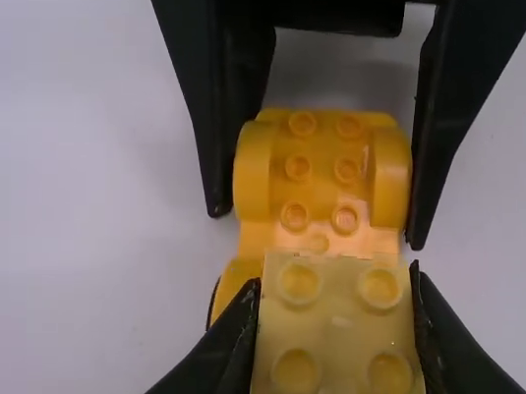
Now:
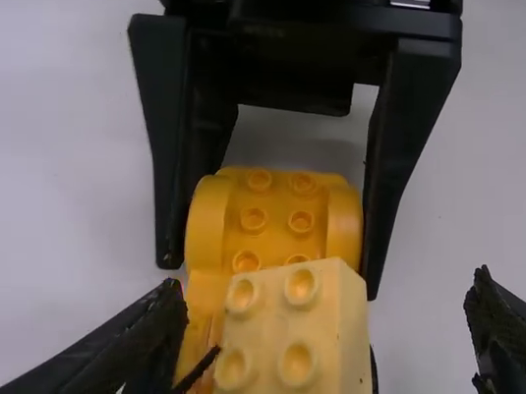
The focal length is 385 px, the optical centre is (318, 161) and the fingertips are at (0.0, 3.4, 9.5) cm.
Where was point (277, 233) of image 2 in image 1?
[323, 182]
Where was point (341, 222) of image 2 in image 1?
[389, 173]
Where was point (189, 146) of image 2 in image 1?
[224, 95]
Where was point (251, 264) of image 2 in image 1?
[299, 214]
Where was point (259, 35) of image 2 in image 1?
out of view
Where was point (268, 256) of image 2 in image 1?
[316, 206]
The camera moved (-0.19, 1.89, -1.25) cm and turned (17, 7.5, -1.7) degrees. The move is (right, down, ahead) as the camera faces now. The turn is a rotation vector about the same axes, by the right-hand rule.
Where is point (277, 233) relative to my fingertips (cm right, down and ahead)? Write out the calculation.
Match in image 1: (323, 182)
Lens distortion: small
Without the rotation = (323, 182) rotated by (-17, -7.5, 1.7) degrees = (268, 302)
Shift in y = 302 - 233 = 69 px
Pixels from centre = 302 - 161 = 141 px
Depth = (focal length × move down - pixels from centre × move ahead) / shift = (385 × 1.89 - 141 × (-1.25)) / 69 = (727.65 - (-176.25)) / 69 = 903.9 / 69 = 13.1 cm
Right of the camera = (x - centre x) × depth / focal length = (277 - 318) × 13.1 / 385 = -1.4 cm
Down from the camera = (y - centre y) × depth / focal length = (233 - 161) × 13.1 / 385 = 2.4 cm
Offset = (right, down, depth) - fingertips = (-1.4, 2.4, 13.1) - (0.0, 3.4, 9.5) = (-1.4, -1.0, 3.6) cm
Is that point where the fingertips would close? no
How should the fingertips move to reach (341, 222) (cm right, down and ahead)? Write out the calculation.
Match in image 1: (389, 173)
Lens distortion: small
Without the rotation = (389, 173) rotated by (-17, -7.5, 1.7) degrees = (338, 292)
Shift in y = 292 - 222 = 70 px
Pixels from centre = 292 - 161 = 131 px
Depth = (focal length × move down - pixels from centre × move ahead) / shift = (385 × 1.89 - 131 × (-1.25)) / 70 = (727.65 - (-163.75)) / 70 = 891.4 / 70 = 12.7 cm
Right of the camera = (x - centre x) × depth / focal length = (341 - 318) × 12.7 / 385 = 0.8 cm
Down from the camera = (y - centre y) × depth / focal length = (222 - 161) × 12.7 / 385 = 2.0 cm
Offset = (right, down, depth) - fingertips = (0.8, 2.0, 12.7) - (0.0, 3.4, 9.5) = (0.8, -1.4, 3.2) cm
Is that point where the fingertips would close? no
